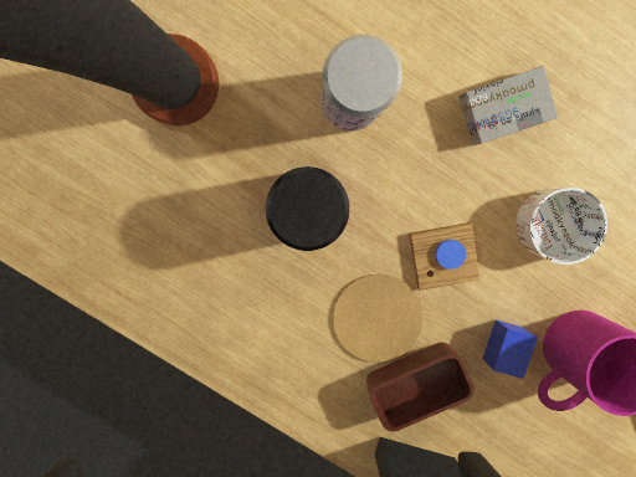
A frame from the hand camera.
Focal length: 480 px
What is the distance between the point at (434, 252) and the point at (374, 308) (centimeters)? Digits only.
9.0

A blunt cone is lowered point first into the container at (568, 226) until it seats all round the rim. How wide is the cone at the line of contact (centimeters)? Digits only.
7.4

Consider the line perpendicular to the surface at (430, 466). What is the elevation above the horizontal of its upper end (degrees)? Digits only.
0

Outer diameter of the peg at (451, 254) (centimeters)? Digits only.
3.2

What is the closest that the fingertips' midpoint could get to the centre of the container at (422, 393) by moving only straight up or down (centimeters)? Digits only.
19.4

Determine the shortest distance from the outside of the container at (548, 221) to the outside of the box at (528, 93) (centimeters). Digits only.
6.9

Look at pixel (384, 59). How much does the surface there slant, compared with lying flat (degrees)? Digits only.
0

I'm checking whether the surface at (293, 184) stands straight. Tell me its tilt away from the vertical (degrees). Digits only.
90

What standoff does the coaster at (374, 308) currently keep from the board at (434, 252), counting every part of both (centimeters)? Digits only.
0.5

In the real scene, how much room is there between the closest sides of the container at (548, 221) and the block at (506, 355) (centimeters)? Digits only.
8.1

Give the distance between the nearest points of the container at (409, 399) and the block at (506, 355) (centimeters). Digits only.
2.7

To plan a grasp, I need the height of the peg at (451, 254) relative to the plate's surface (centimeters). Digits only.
0.7

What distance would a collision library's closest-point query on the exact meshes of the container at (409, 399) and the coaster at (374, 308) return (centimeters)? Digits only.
0.5

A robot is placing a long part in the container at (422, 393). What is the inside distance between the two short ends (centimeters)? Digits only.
9.8

